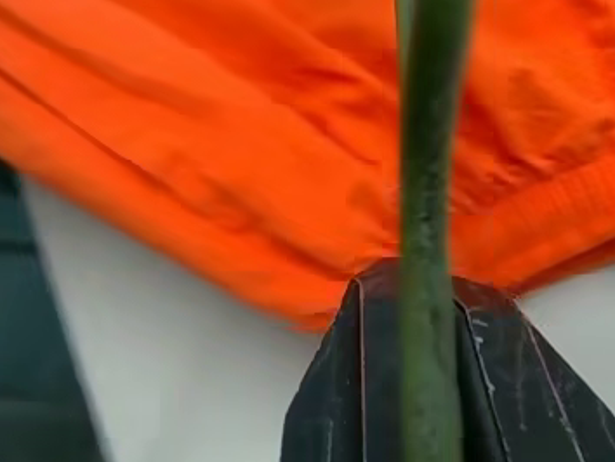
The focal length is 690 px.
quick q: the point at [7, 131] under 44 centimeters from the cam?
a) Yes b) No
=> a) Yes
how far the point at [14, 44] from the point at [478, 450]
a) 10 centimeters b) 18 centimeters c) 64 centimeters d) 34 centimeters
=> b) 18 centimeters
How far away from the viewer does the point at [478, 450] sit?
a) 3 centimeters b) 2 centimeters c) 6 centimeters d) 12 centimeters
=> c) 6 centimeters
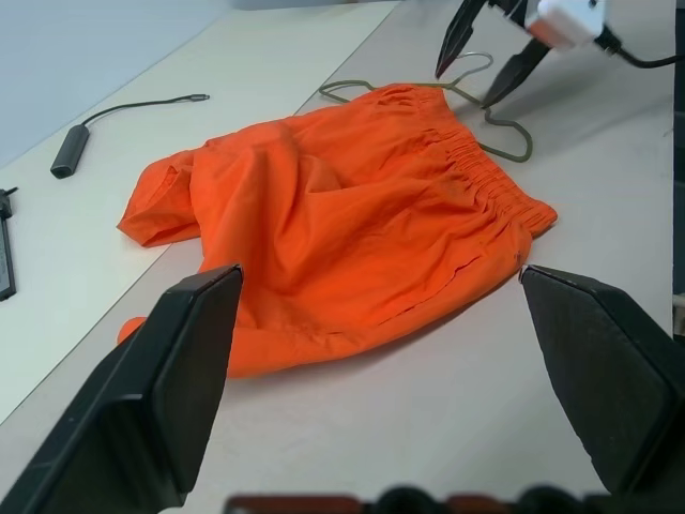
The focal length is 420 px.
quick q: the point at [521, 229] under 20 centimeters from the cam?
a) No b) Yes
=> a) No
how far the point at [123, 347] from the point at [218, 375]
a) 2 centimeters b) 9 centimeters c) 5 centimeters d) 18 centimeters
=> a) 2 centimeters
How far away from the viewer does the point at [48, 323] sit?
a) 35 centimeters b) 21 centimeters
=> a) 35 centimeters
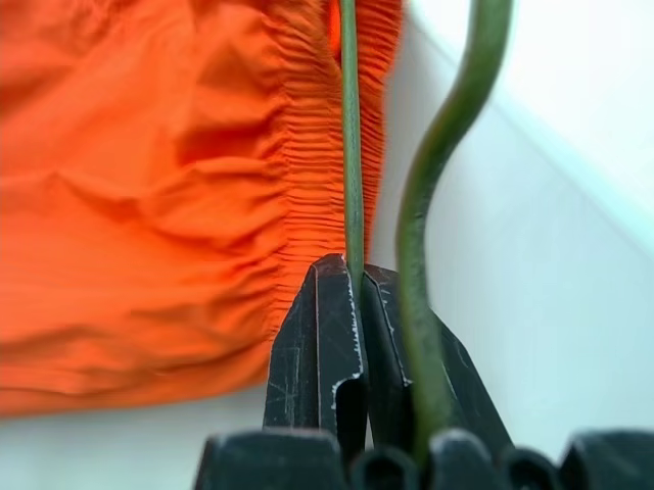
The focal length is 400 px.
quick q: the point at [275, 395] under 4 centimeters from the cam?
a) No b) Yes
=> a) No
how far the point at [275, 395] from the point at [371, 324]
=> 2 centimeters
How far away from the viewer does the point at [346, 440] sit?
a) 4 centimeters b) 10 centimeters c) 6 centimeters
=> c) 6 centimeters
